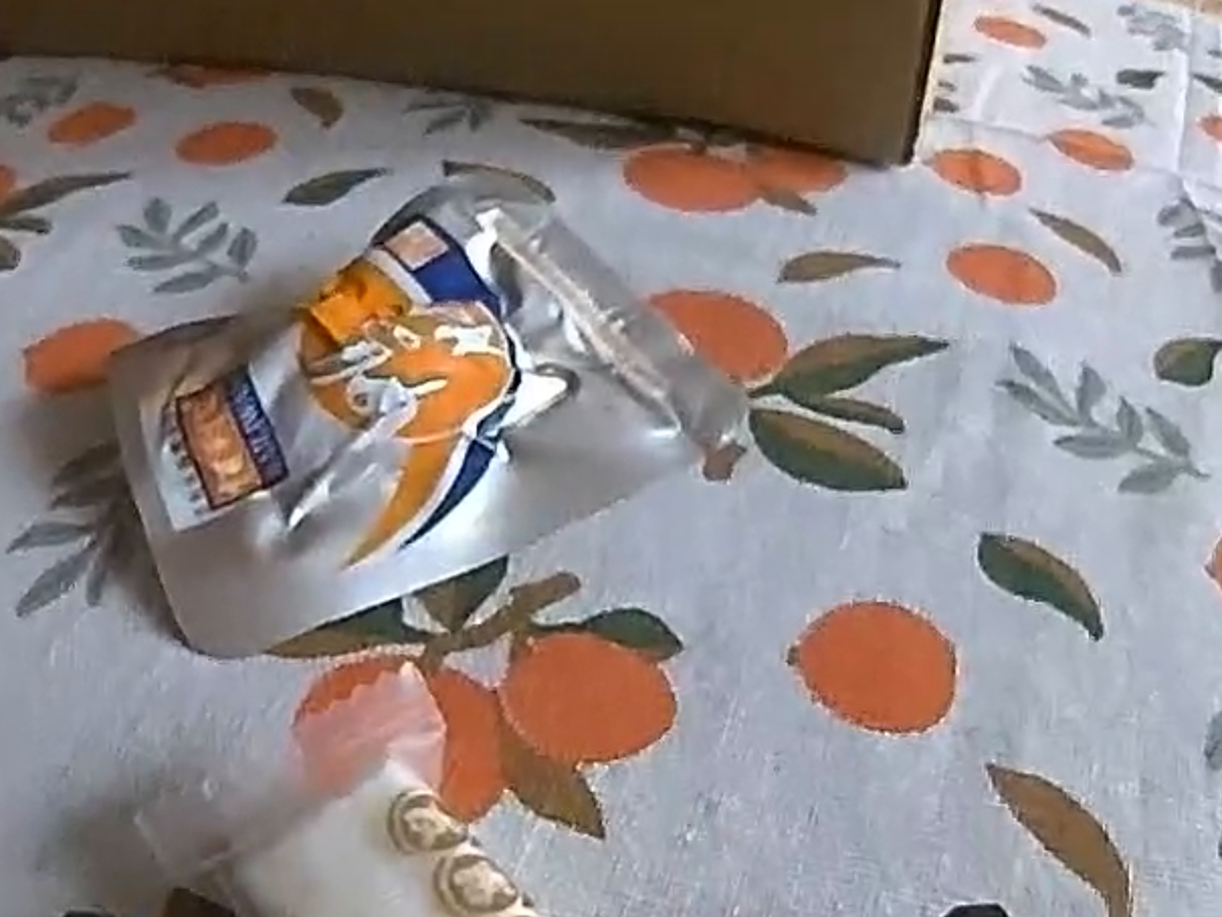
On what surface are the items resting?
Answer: A light cloth printed with orange fruit and leaves.
What is the length of the silver-and-orange pouch at 392,417 at its widest or tallest, whichever is longer in millimetres? Tell me briefly.
Answer: Around 81 mm, longest side.
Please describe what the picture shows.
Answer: A shiny silver pouch with orange and blue markings and a translucent wrapper with round brown emblems lie on a patterned cloth, with a brown cardboard-like object behind them.
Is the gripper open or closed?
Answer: The gripper appears to be open, although only small dark parts at the bottom edge of the photo are visible.
Work out how far the silver-and-orange pouch at 392,417 is from the camera's viewpoint. Give it in millimetres. Tell me briefly.
Answer: Close to 164 mm.
